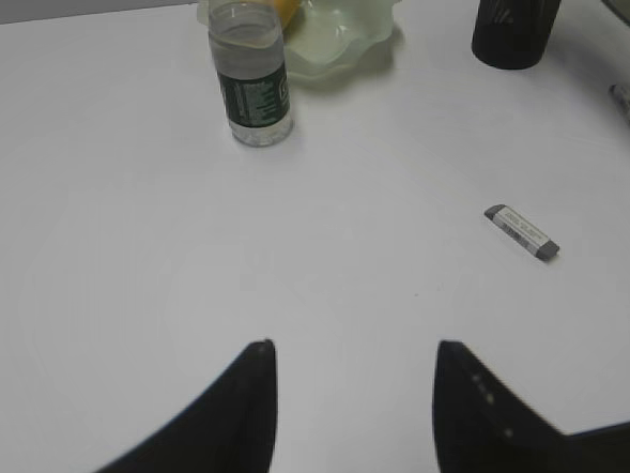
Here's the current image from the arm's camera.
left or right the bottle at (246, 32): Left
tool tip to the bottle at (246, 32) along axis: 33.9 cm
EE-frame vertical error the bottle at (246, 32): Up: 7.4 cm
